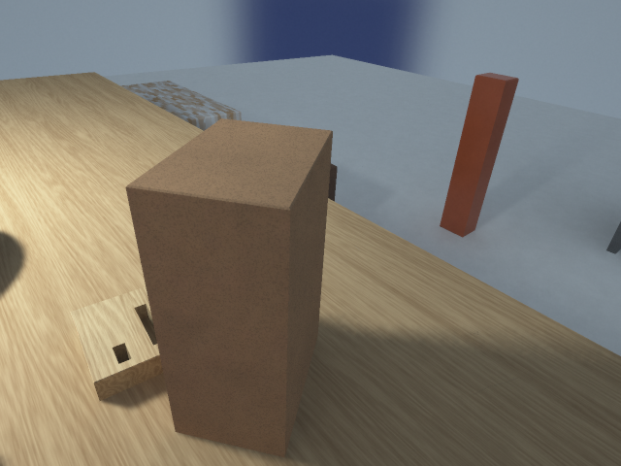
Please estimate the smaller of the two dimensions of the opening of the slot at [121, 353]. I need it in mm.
9

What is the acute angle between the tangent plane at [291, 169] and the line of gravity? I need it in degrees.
90

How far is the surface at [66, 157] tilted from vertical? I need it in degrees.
90

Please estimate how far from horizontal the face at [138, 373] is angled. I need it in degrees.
90

